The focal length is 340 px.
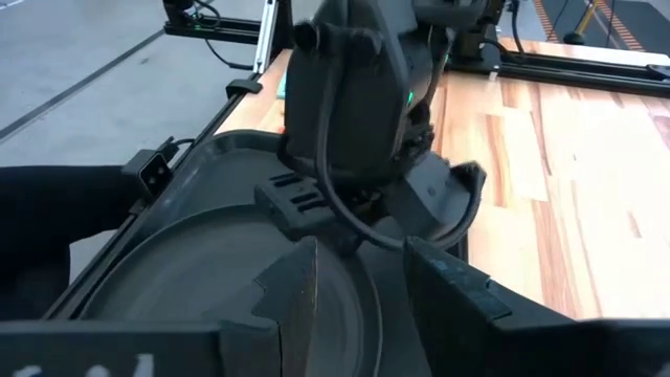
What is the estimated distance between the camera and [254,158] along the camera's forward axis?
0.466m

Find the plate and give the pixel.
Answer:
(221,293)

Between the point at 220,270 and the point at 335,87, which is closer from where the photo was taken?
the point at 335,87

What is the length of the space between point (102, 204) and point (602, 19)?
10.457 feet

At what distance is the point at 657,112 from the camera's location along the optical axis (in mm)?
551

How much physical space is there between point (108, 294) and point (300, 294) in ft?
1.073

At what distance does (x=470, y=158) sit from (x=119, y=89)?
7.308ft

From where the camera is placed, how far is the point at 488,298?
6.6 centimetres

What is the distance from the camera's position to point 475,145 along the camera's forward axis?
493 mm

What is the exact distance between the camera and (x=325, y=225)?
232 millimetres

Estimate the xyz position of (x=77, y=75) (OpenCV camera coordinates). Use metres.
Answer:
(-1.625, -0.727, 2.136)

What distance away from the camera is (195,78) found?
2.120m

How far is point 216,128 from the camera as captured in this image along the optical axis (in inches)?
20.49

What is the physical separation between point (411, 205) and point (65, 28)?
11.303ft

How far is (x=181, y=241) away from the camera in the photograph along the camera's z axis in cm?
36.0

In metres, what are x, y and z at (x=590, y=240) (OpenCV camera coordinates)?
(0.294, 0.057, 0.382)

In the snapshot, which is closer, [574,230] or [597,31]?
[574,230]

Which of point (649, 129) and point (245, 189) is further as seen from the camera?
point (649, 129)
